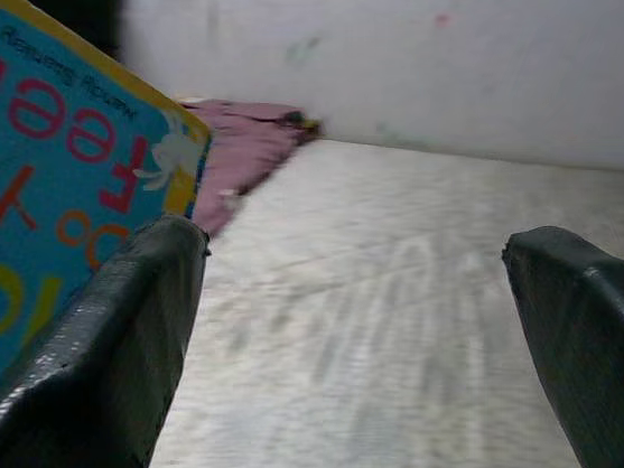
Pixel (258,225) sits 97.3 cm from the camera.
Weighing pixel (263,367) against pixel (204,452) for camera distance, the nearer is pixel (204,452).
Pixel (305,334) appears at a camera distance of 68.0 cm.
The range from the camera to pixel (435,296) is 76.5 cm.
